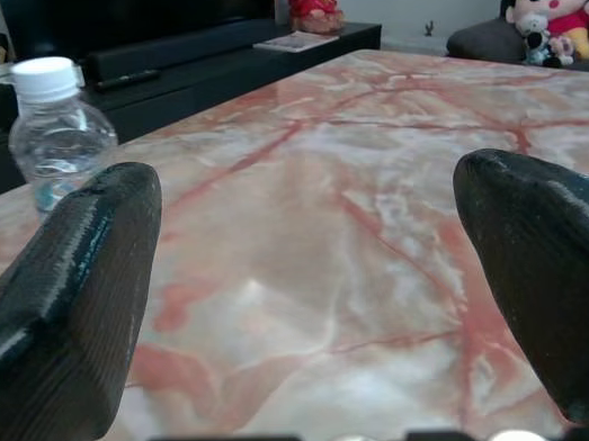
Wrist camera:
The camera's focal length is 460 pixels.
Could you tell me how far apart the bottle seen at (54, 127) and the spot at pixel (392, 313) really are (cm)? 19.8 cm.
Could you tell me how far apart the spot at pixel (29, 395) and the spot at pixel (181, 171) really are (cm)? 36.4 cm.
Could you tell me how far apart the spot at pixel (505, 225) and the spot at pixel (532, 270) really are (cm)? 1.0 cm.
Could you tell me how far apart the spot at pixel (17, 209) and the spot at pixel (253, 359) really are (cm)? 25.6 cm.
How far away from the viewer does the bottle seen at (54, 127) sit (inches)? 8.6 in.
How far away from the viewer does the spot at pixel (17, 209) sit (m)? 0.360 m.
